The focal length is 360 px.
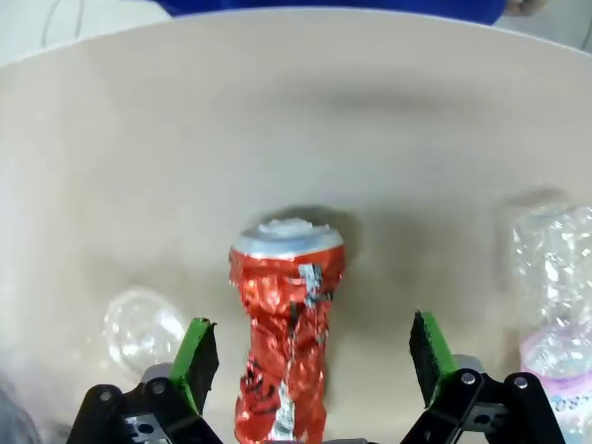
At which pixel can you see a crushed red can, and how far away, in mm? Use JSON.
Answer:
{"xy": [285, 341], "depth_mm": 163}

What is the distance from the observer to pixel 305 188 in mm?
195

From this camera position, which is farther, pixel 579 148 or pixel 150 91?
pixel 150 91

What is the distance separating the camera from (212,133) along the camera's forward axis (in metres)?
0.201

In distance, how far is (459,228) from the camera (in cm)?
18.2

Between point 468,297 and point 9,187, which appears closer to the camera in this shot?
point 468,297

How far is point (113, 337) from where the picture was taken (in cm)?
23.3

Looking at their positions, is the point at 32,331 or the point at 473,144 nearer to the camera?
the point at 473,144

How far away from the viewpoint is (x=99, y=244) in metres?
0.225

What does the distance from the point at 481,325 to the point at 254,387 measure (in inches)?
5.21

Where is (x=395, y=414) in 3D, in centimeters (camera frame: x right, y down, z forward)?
(6.3, 12.2, 20.1)

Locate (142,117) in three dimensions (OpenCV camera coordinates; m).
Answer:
(-0.097, -0.066, 0.208)

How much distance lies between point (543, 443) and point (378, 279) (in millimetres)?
137

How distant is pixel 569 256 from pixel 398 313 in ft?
0.364

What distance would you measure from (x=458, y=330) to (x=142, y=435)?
17.2 centimetres

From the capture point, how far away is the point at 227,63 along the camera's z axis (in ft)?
0.637

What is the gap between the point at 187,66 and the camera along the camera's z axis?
199 mm

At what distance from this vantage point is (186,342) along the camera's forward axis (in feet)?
0.376
